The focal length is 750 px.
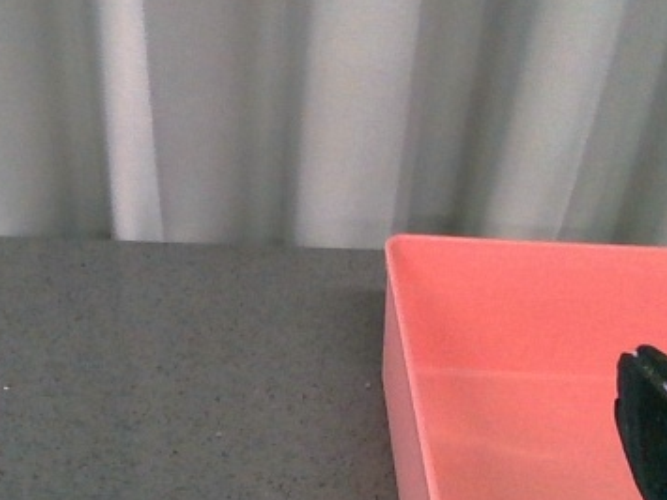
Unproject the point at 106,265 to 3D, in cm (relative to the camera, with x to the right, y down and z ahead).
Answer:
(-19.5, 1.4, 62.5)

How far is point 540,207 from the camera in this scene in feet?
2.16

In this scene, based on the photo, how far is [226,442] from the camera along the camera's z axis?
1.559ft

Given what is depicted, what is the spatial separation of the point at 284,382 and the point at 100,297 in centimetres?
17.2

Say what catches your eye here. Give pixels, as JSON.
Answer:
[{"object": "bin", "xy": [570, 435]}]

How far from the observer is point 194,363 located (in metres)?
0.53

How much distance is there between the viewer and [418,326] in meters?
0.53

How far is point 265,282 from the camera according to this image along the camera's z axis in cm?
62.5

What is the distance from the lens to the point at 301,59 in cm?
59.2

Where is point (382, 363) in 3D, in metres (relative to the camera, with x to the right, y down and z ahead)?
(0.033, 0.081, 0.552)

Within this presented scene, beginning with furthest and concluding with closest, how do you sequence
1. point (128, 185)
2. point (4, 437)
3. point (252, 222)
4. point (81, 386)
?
point (252, 222) → point (128, 185) → point (81, 386) → point (4, 437)

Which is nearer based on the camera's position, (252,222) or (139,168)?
(139,168)

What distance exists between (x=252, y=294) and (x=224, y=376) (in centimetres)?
10.1

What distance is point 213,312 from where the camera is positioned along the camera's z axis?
583 mm

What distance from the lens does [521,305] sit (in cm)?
52.4

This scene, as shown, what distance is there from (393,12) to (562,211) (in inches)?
8.86

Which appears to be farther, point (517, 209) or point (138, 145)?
point (517, 209)

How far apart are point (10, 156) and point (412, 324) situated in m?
0.37
